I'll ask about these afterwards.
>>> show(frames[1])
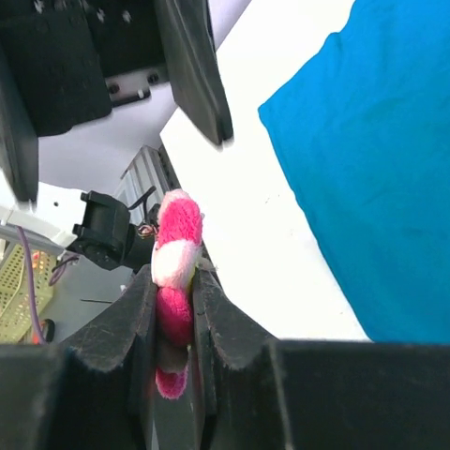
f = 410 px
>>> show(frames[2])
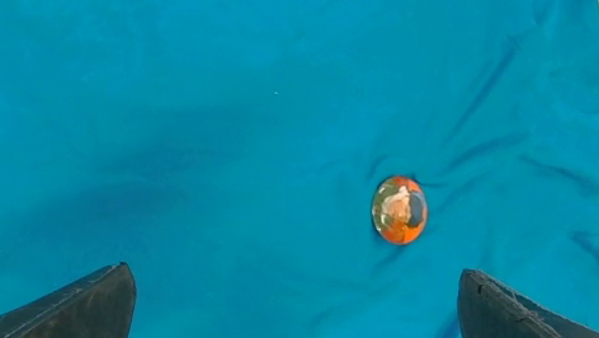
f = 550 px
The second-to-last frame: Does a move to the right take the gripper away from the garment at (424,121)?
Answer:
No
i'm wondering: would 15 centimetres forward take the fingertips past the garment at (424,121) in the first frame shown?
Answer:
No
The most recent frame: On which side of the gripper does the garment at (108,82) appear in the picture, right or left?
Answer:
Left
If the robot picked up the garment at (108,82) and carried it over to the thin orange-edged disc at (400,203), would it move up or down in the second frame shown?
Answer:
Down
